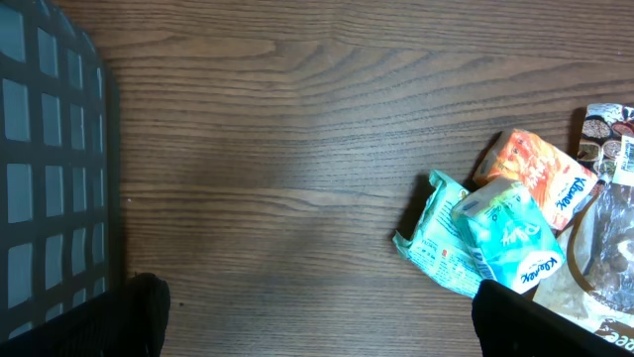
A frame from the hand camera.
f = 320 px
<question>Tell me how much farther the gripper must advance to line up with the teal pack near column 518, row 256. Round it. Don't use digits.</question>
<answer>Eleven centimetres</answer>
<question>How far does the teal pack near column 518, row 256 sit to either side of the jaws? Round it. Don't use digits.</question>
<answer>Right: fourteen centimetres</answer>
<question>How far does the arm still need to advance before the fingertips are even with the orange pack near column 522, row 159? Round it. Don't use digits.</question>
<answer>Sixteen centimetres</answer>
